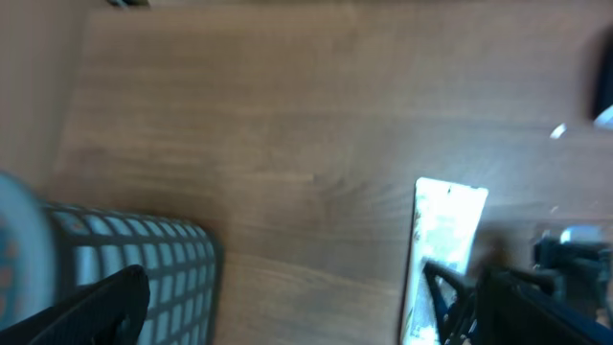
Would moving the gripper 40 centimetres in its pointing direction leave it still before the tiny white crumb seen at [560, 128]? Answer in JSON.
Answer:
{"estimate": false}
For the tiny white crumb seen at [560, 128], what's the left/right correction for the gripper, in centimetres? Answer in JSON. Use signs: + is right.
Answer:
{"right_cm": 29.1}
